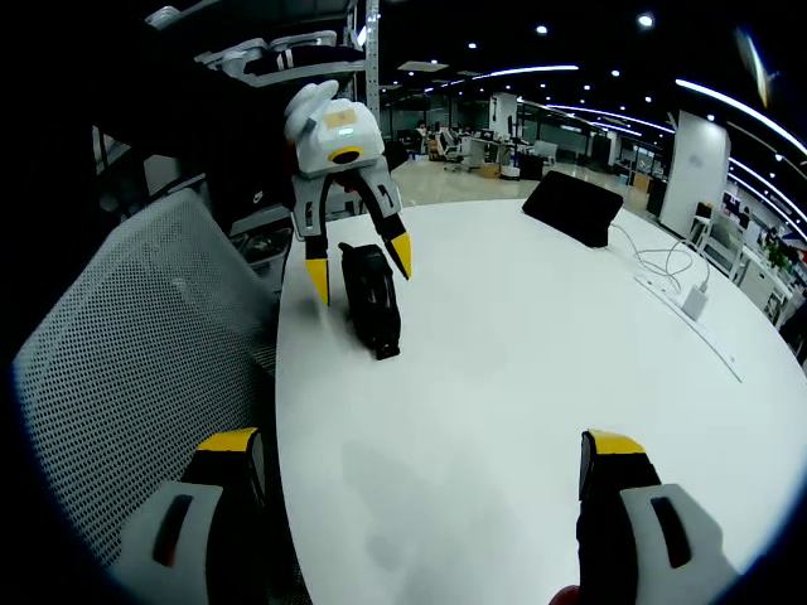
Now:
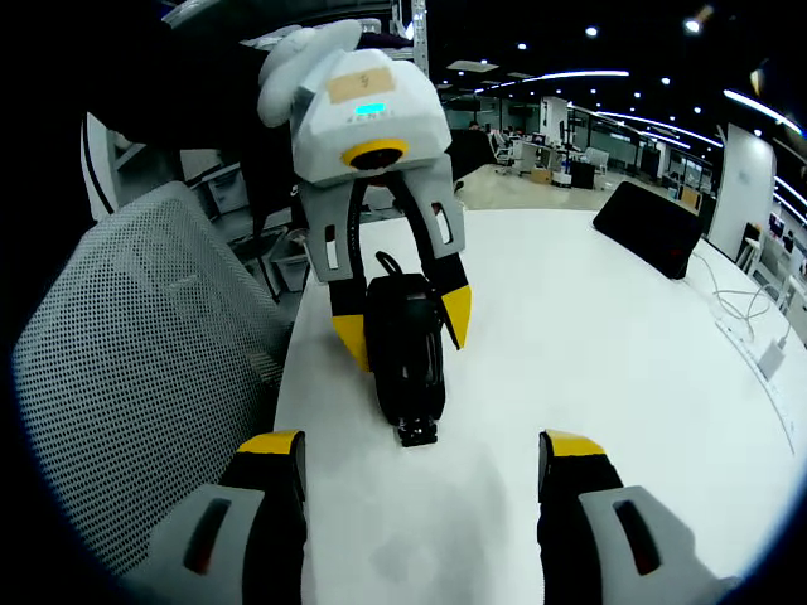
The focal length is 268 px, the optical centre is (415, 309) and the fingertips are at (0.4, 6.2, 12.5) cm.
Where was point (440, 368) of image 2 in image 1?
[395, 302]
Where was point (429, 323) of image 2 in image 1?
[384, 269]
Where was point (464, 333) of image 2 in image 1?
[409, 265]
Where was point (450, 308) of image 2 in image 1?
[397, 247]
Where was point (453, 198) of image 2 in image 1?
[390, 180]
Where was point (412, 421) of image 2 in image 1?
[380, 340]
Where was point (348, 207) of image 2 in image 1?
[321, 191]
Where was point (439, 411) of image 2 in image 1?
[397, 332]
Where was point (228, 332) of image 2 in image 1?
[227, 314]
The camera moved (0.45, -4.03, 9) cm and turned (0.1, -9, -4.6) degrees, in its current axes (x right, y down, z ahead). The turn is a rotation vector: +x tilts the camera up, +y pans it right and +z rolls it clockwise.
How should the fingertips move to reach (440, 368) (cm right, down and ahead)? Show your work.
In image 1: (395, 302)
Lens distortion: small
Without the rotation = (395, 302) rotated by (-0.1, 9, 4.6) degrees = (438, 303)
Disparity in y = 303 - 368 = -65 px
Pixels from centre = 303 - 309 = -6 px
Depth = (focal length · move down - pixels from centre · move ahead) / disparity = (268 · (-4.03) - (-6) · 9) / (-65) = (-1080.04 - (-54)) / (-65) = -1026.04 / (-65) = 15.8 cm
Right of the camera = (x - centre x) · depth / focal length = (440 - 415) · 15.8 / 268 = 1.5 cm
Down from the camera = (y - centre y) · depth / focal length = (368 - 309) · 15.8 / 268 = 3.5 cm
From the fingertips = (right, down, depth) - fingertips = (1.5, 3.5, 15.8) - (0.4, 6.2, 12.5) = (1.1, -2.7, 3.3) cm
Between the fingers? no
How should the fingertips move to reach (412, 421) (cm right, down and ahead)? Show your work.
In image 1: (380, 340)
Lens distortion: too large to triangulate
Depth ≈ 16.7 cm
Right of the camera ≈ -0.2 cm
Down from the camera ≈ 7.4 cm
From the fingertips = (right, down, depth) - fingertips = (-0.2, 7.4, 16.7) - (0.4, 6.2, 12.5) = (-0.6, 1.2, 4.2) cm
Between the fingers? no
